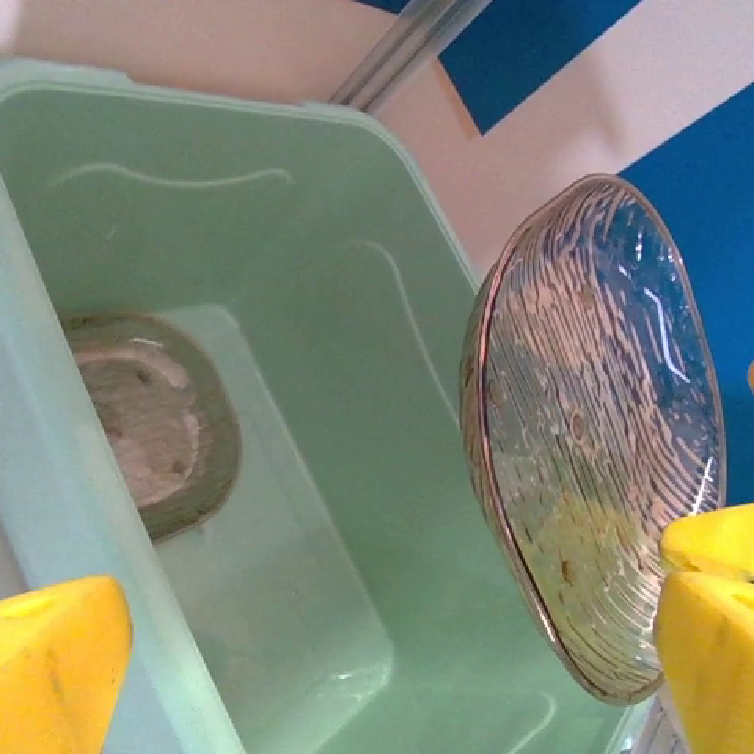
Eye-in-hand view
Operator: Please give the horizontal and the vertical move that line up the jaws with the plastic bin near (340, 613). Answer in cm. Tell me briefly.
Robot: Shift it 3.2 cm left and 26.8 cm down.
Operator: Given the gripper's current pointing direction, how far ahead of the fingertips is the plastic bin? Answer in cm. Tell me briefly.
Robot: About 25.0 cm along the axis.
